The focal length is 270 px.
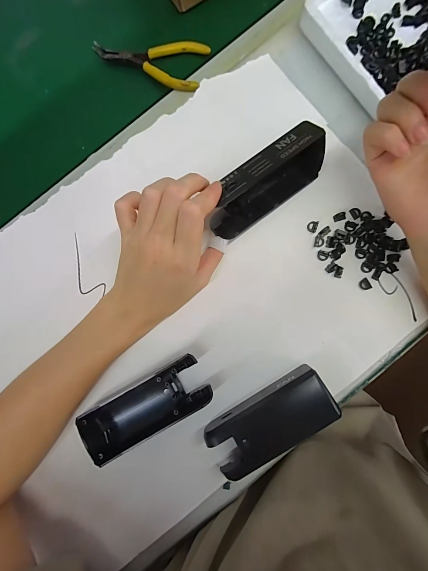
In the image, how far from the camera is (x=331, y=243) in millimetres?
242

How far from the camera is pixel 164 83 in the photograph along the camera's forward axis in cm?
27.1

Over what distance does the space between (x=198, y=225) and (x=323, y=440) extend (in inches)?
9.52

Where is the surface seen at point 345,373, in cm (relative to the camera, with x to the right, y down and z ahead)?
(11.6, 7.8, 23.4)

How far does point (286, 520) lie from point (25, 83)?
49.1 cm

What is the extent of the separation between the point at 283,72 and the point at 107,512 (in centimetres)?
44.1

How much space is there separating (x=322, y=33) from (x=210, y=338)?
0.972 ft

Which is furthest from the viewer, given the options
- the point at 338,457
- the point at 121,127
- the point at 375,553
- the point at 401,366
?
the point at 401,366

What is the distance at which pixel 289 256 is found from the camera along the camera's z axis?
0.24 metres

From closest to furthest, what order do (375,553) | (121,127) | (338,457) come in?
(375,553) → (338,457) → (121,127)

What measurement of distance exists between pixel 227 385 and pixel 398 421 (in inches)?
11.67

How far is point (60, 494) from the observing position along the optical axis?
23.1 centimetres

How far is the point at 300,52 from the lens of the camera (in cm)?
25.9

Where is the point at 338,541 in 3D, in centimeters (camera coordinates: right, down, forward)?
(9.0, 18.4, 19.1)

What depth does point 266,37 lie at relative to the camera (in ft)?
0.88

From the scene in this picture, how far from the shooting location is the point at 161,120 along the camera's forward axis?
25.0 centimetres

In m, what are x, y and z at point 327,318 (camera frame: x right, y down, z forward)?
(0.102, 0.030, 0.240)

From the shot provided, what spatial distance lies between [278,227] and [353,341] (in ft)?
0.40

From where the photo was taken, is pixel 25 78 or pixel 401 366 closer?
pixel 25 78

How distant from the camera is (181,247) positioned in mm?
184

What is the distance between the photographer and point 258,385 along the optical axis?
9.46 inches

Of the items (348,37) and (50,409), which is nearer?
(50,409)
